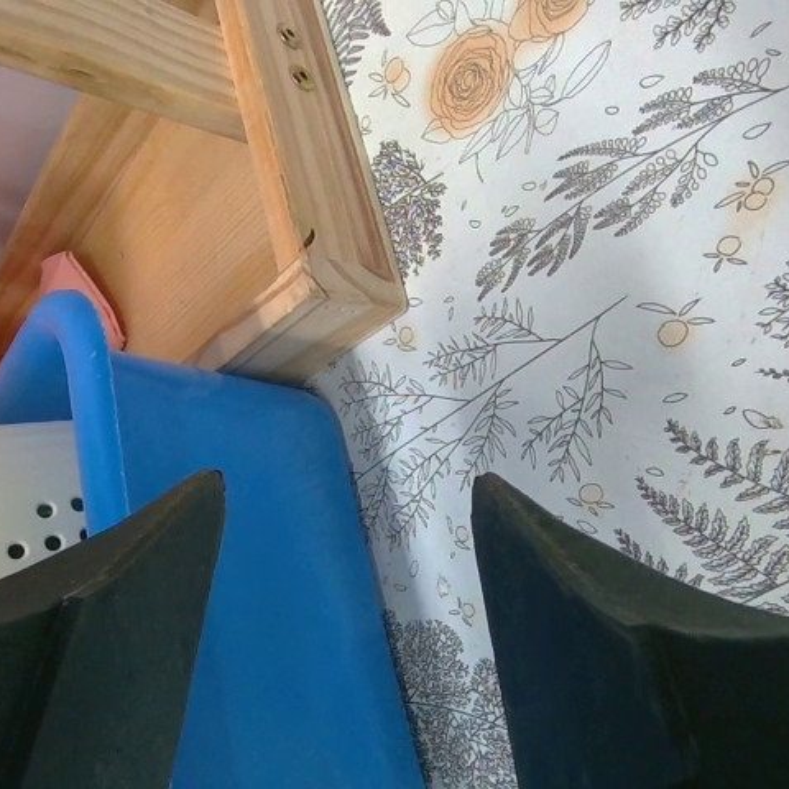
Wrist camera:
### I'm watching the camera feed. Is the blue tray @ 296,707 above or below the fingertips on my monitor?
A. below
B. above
A. below

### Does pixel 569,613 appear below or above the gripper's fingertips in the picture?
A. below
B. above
A. below

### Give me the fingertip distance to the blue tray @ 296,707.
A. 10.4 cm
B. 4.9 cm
A. 10.4 cm

